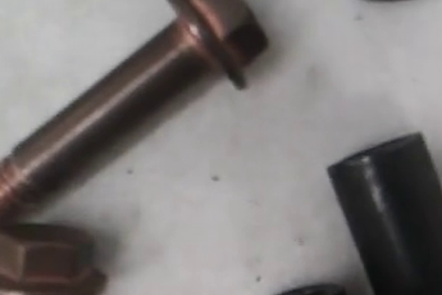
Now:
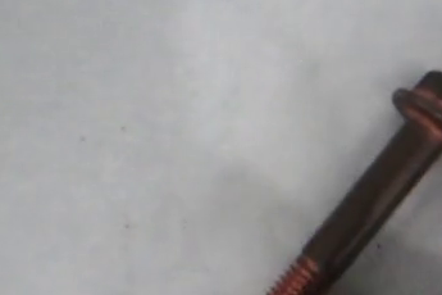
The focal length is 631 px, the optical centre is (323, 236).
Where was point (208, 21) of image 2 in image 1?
out of view
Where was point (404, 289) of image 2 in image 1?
[147, 228]
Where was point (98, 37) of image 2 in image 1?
out of view
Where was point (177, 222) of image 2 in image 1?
out of view
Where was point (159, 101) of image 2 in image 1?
out of view
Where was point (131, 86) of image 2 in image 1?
out of view
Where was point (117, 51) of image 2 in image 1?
out of view
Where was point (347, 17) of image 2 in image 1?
out of view
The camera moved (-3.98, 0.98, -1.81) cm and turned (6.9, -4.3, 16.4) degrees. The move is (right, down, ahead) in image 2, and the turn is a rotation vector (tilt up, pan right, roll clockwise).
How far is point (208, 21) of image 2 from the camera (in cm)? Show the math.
Match in image 1: out of view, so can't triangulate
Depth by eye ≈ 13.9 cm
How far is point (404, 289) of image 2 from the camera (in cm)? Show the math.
Match in image 1: (147, 228)
Lens distortion: small
With the camera's turn undone = (147, 228) rotated by (-6.9, 4.3, -16.4) degrees = (211, 346)
Parallax in x = 211 - 404 = -193 px
Pixels from centre = 211 - 323 = -112 px
Depth = (focal length · move right - pixels from centre · move ahead) / parallax = (631 · (-3.98) - (-112) · (-1.81)) / (-193) = (-2511.38 - 202.72) / (-193) = -2714.1 / (-193) = 14.1 cm
